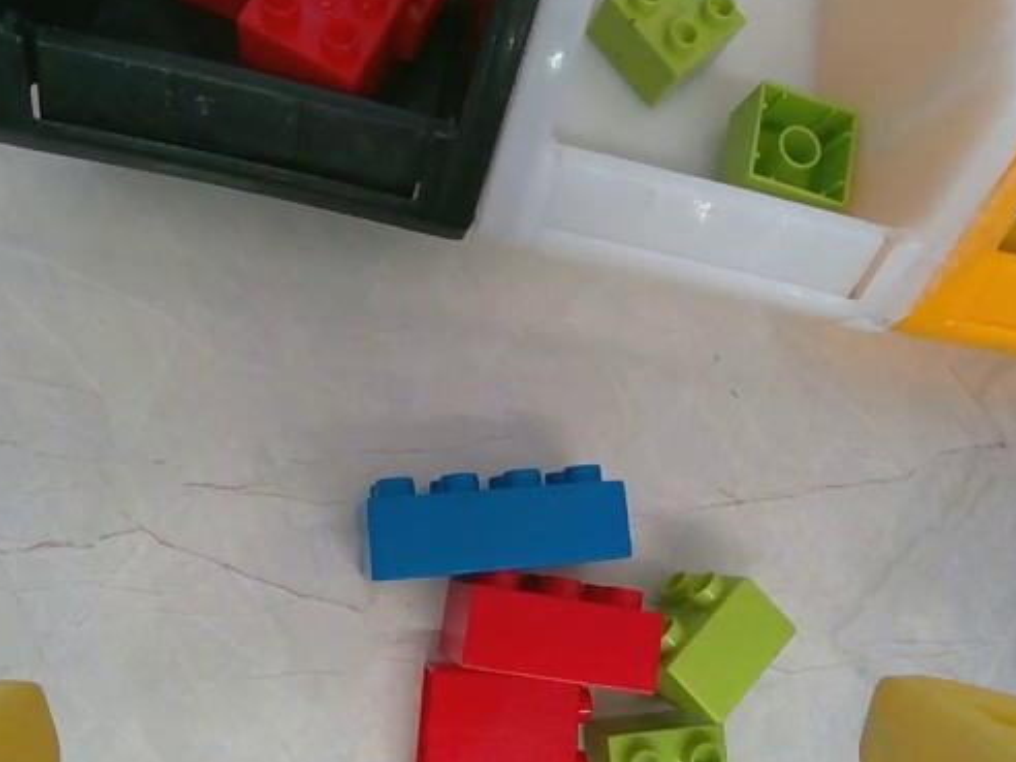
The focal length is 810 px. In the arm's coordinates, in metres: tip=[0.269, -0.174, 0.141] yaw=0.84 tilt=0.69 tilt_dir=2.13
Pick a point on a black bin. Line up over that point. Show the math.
Black bin: at (83, 58)
Going straight down, the gripper lands at: (349, 648)
Offset right in the image ≈ -0.066 m
Offset up in the image ≈ 0.129 m
Image right, in the arm's axes = (cos(yaw), sin(yaw)) = (cos(0.84), sin(0.84)) = (0.667, 0.745)
Image up, in the arm's axes = (-sin(yaw), cos(yaw)) = (-0.745, 0.667)
Move = offset right · image right + offset up · image up = -0.066 · (0.667, 0.745) + 0.129 · (-0.745, 0.667) = (-0.140, 0.037) m
New position = tip + move = (0.269, -0.174) + (-0.140, 0.037) = (0.129, -0.137) m
Length of the move = √((-0.140)² + 0.037²) = 0.145 m
Lined up already (within 0.02 m)? 0.145 ≥ 0.02, so no
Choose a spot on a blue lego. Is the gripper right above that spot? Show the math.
Blue lego: at (519, 523)
Going straight down, the gripper lands at: (349, 648)
Offset right in the image ≈ 0.036 m
Offset up in the image ≈ 0.030 m
Image right, in the arm's axes = (cos(yaw), sin(yaw)) = (cos(0.84), sin(0.84)) = (0.667, 0.745)
Image up, in the arm's axes = (-sin(yaw), cos(yaw)) = (-0.745, 0.667)
Move = offset right · image right + offset up · image up = 0.036 · (0.667, 0.745) + 0.030 · (-0.745, 0.667) = (0.002, 0.047) m
New position = tip + move = (0.269, -0.174) + (0.002, 0.047) = (0.271, -0.127) m
Length of the move = √(0.002² + 0.047²) = 0.047 m
Lined up (within 0.02 m)? 0.047 ≥ 0.02, so no
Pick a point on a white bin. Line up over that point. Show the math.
White bin: at (905, 21)
Going straight down, the gripper lands at: (349, 648)
Offset right in the image ≈ 0.150 m
Offset up in the image ≈ 0.172 m
Image right, in the arm's axes = (cos(yaw), sin(yaw)) = (cos(0.84), sin(0.84)) = (0.667, 0.745)
Image up, in the arm's axes = (-sin(yaw), cos(yaw)) = (-0.745, 0.667)
Move = offset right · image right + offset up · image up = 0.150 · (0.667, 0.745) + 0.172 · (-0.745, 0.667) = (-0.028, 0.226) m
New position = tip + move = (0.269, -0.174) + (-0.028, 0.226) = (0.241, 0.052) m
Length of the move = √((-0.028)² + 0.226²) = 0.228 m
Lined up already (within 0.02 m)? 0.228 ≥ 0.02, so no
